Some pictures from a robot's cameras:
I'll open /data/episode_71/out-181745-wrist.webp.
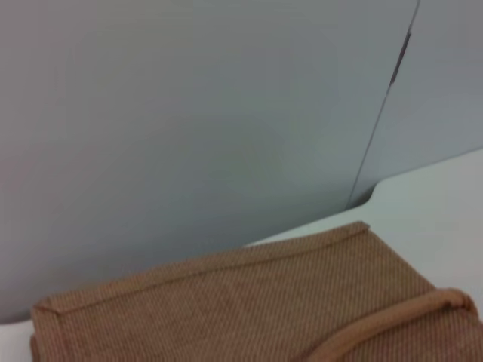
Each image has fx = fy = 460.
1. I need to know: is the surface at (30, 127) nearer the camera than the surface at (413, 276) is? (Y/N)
Y
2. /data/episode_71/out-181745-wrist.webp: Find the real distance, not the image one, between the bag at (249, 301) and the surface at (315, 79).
It's about 16.9 cm.
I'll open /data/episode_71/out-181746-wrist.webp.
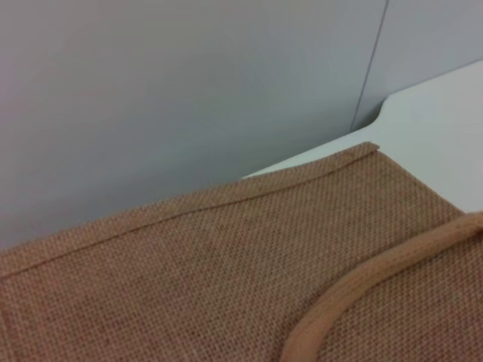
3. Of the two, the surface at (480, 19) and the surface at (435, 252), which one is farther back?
Looks like the surface at (480, 19).
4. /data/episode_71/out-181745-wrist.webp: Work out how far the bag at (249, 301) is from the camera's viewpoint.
Estimated at 29.4 cm.
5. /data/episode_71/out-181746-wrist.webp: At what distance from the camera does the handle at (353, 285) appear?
Around 22.3 cm.
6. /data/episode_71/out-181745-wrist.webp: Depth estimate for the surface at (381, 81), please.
Around 38.8 cm.
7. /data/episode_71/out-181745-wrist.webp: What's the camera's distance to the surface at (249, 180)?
Maybe 36.4 cm.
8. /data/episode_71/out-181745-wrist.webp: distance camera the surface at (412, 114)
The camera is 44.0 cm from the surface at (412, 114).
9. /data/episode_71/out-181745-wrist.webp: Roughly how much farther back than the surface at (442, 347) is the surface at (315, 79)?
The surface at (315, 79) sits 5.9 cm further back.
